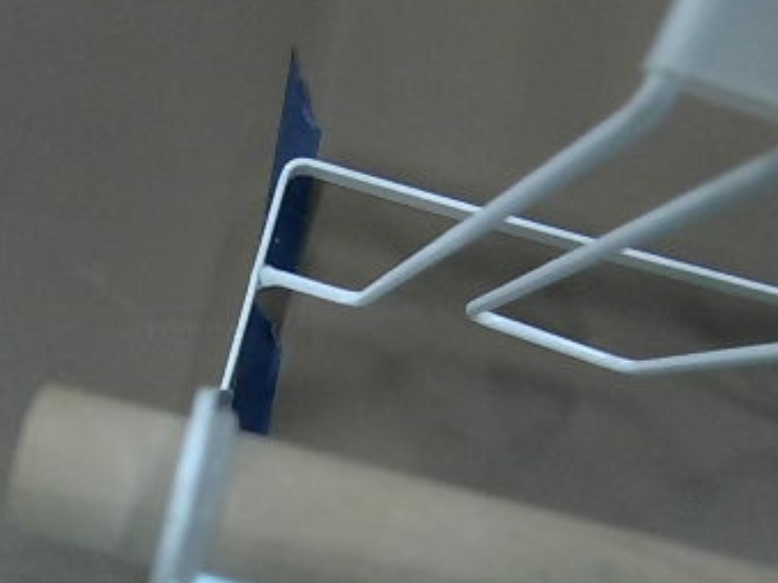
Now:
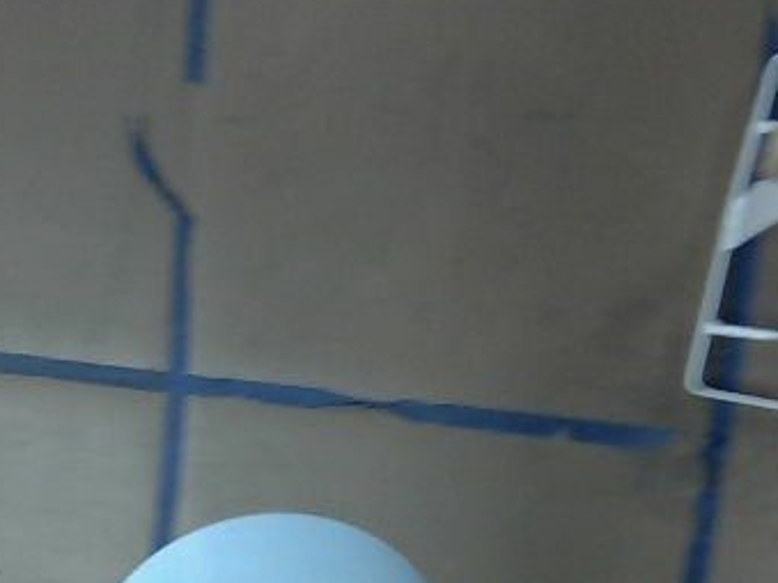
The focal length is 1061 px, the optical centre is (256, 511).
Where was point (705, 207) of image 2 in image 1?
[177, 372]
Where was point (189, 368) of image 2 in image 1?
out of view
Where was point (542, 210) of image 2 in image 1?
out of view
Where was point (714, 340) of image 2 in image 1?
hidden
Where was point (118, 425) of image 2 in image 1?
out of view
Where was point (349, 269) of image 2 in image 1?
out of view
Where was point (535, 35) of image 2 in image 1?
out of view
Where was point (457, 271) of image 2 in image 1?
out of view
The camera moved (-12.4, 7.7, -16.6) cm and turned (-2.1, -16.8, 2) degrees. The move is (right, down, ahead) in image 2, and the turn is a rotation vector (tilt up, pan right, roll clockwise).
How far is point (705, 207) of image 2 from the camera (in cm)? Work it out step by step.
Same point in image 1: (177, 372)
Lens distortion: small
Without the rotation = (177, 372) rotated by (2.1, 16.8, -2) degrees = (487, 326)
Shift in x = 487 - 705 = -218 px
Pixels from centre = 487 - 256 = 231 px
Depth = (focal length · move right - pixels from centre · move ahead) / shift = (1061 · (-12.4) - 231 · (-16.6)) / (-218) = (-13156.4 - (-3834.6)) / (-218) = -9321.8 / (-218) = 42.8 cm
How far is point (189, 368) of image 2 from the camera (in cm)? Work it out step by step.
Same point in image 1: out of view, so can't triangulate
Depth ≈ 50.1 cm
